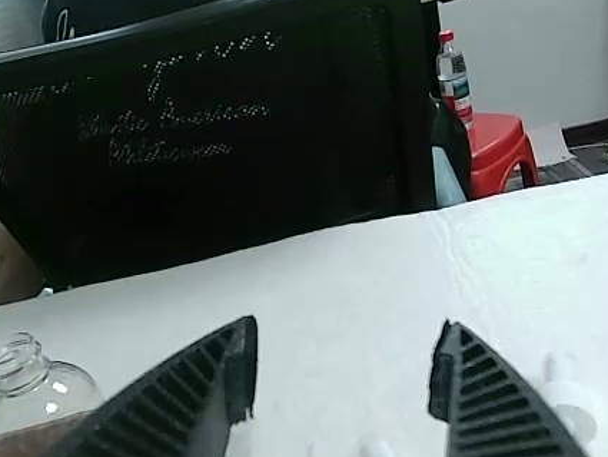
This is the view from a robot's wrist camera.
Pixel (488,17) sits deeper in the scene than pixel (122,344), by 190.5 cm.
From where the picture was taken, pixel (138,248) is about 67.8 cm away.
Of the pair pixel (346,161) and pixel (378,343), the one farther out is pixel (346,161).
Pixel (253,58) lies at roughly 52.7 cm from the camera.
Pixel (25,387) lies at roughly 22.1 cm from the camera.
